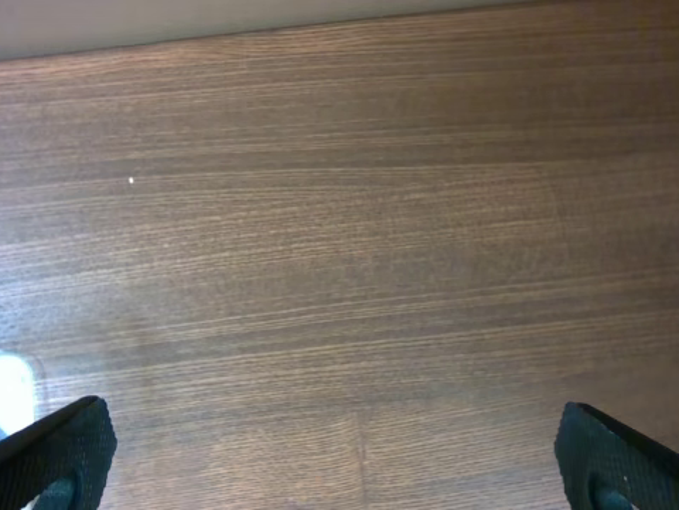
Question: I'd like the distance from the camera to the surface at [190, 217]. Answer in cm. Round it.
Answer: 32 centimetres

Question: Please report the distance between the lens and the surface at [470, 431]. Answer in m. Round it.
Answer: 0.30 metres

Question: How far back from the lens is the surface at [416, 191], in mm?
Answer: 334 millimetres

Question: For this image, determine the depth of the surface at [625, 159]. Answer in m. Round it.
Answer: 0.35 metres

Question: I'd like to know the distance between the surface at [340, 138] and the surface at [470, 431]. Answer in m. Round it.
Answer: 0.22 metres

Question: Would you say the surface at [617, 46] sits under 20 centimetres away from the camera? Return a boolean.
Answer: false

